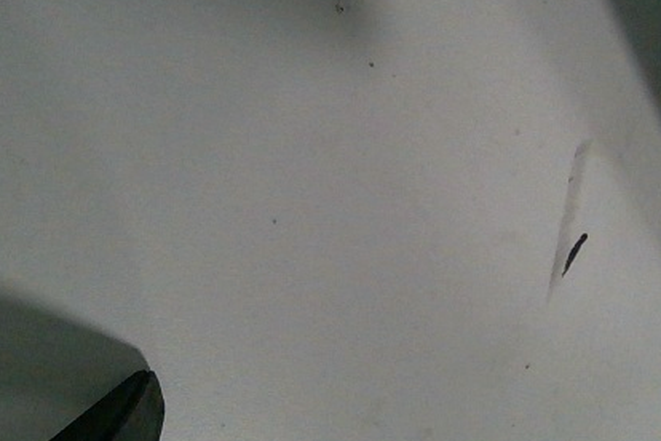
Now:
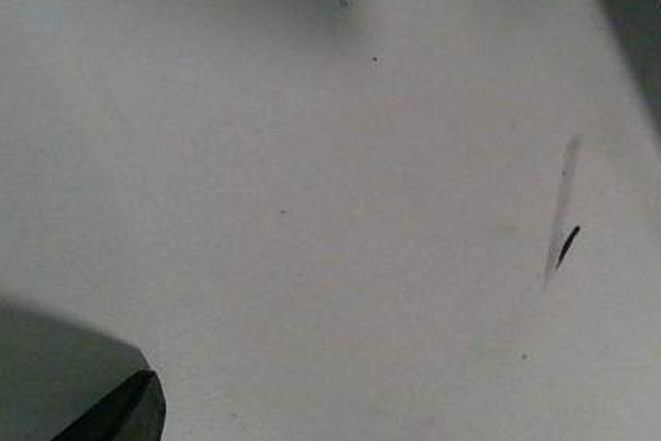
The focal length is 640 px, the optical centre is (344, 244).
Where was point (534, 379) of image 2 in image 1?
[538, 389]
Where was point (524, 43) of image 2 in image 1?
[530, 48]
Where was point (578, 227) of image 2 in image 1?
[586, 234]
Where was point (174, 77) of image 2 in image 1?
[165, 83]
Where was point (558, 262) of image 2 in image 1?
[564, 270]
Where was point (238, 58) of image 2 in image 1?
[231, 63]
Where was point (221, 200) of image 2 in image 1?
[213, 208]
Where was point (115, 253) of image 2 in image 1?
[103, 261]
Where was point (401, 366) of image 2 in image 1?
[400, 376]
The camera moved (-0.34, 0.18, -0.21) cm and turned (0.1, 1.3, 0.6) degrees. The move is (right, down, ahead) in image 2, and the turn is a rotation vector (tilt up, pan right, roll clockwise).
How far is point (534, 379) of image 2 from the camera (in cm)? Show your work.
Same point in image 1: (538, 389)
Lens distortion: small
Corrected for the turn = (538, 389) rotated by (-0.1, -1.3, -0.6) degrees = (524, 387)
Shift in x = 524 - 534 = -10 px
Pixels from centre = 524 - 344 = 180 px
Depth = (focal length * move right - pixels from centre * move ahead) / shift = (640 * (-0.34) - 180 * (-0.21)) / (-10) = (-217.6 - (-37.8)) / (-10) = -179.8 / (-10) = 18.0 cm
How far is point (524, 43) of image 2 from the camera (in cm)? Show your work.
Same point in image 1: (530, 48)
Lens distortion: small
Corrected for the turn = (530, 48) rotated by (-0.1, -1.3, -0.6) degrees = (512, 49)
Shift in x = 512 - 524 = -12 px
Pixels from centre = 512 - 344 = 168 px
Depth = (focal length * move right - pixels from centre * move ahead) / shift = (640 * (-0.34) - 168 * (-0.21)) / (-12) = (-217.6 - (-35.28)) / (-12) = -182.32 / (-12) = 15.2 cm
